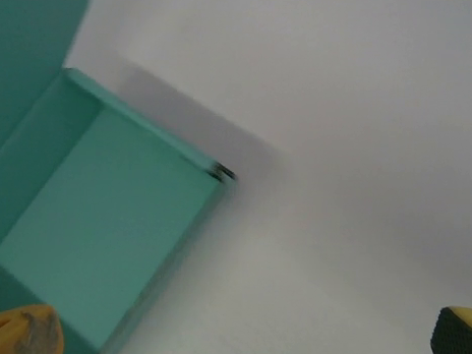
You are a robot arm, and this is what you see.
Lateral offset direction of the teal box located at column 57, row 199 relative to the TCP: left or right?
left
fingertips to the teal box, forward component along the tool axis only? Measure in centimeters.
14.3 cm
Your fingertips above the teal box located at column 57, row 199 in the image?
no
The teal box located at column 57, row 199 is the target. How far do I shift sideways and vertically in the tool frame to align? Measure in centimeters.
left by 11.6 cm and down by 4.5 cm
